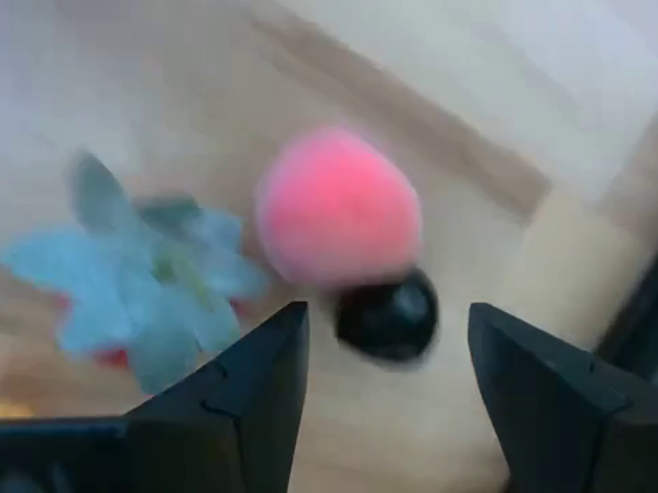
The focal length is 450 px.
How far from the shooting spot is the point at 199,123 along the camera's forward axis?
0.098 metres

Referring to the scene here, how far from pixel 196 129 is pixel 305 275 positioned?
0.129 ft

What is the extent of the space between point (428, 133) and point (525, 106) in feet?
0.089

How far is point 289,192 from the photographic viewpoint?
3.76 inches

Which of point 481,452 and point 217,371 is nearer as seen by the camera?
point 217,371

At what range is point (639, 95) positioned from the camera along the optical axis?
11.6 centimetres

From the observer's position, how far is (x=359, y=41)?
0.099 metres

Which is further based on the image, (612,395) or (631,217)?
(631,217)

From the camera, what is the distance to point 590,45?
109 millimetres

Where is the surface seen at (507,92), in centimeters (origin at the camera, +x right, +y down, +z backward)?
(4.5, -3.8, -10.8)

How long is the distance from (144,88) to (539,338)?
0.305 feet

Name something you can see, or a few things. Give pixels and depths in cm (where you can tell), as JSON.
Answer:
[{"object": "leafy strawberry", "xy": [141, 281]}, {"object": "pink fruit", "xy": [337, 207], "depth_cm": 9.3}]

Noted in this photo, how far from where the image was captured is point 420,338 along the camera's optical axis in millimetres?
108

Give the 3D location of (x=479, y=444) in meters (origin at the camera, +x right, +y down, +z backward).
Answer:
(0.048, 0.064, -0.141)

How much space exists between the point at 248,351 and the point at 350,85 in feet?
0.203

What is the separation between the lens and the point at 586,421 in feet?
0.203

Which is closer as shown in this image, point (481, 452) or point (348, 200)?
point (348, 200)

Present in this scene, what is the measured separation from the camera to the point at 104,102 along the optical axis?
0.093 m
